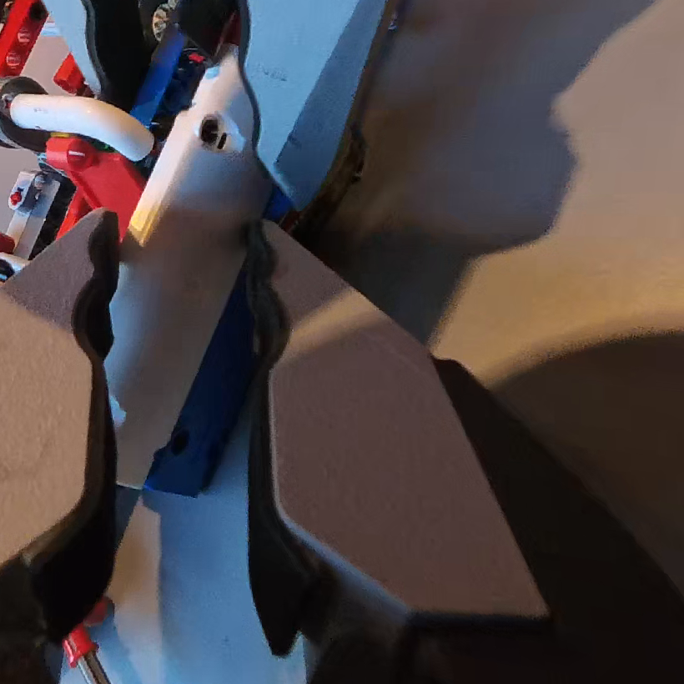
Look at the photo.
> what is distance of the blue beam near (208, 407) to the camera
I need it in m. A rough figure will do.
Approx. 0.16 metres
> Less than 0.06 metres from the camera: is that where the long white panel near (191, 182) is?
No
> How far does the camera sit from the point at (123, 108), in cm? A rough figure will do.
Approx. 14 centimetres
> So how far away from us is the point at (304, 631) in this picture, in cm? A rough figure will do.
Approx. 8 centimetres
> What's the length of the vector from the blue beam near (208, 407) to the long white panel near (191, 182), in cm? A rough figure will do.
Approx. 5 centimetres
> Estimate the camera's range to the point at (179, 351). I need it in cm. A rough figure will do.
Approx. 14 centimetres
